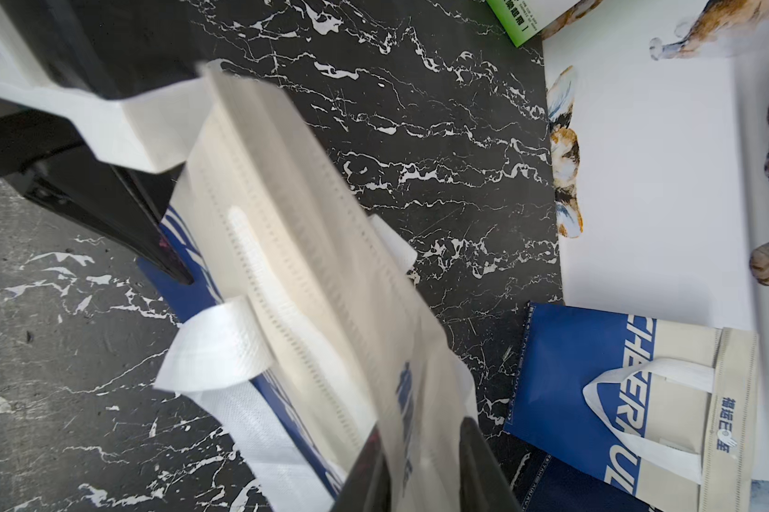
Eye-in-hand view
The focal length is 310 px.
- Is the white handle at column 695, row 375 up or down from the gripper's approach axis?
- Down.
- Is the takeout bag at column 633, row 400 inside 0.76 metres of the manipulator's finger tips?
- Yes.
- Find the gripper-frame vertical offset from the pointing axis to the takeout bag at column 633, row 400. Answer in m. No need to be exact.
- 0.23 metres down.
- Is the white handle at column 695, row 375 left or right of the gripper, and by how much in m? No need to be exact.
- 0.29 metres to the right.
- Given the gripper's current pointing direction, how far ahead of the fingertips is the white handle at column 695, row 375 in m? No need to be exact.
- Around 0.19 metres.
